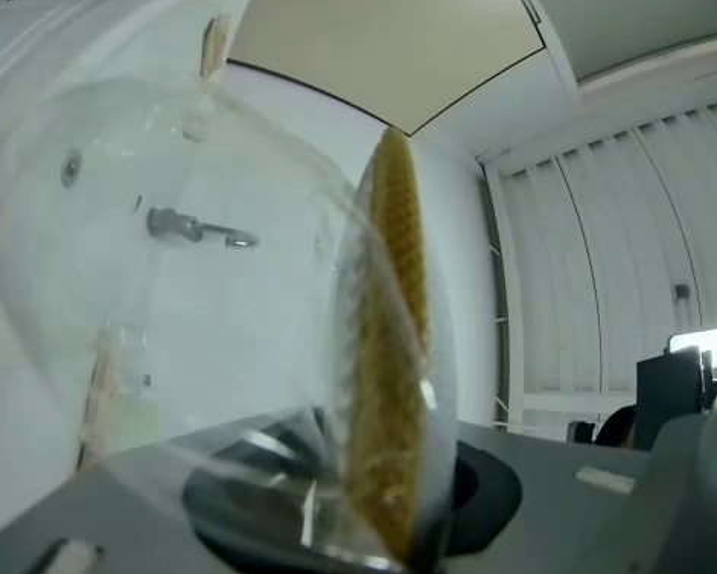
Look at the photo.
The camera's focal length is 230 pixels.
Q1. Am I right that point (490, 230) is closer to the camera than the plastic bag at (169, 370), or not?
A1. No.

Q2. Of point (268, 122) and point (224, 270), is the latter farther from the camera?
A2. No.

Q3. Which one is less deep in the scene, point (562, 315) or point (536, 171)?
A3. Point (562, 315).

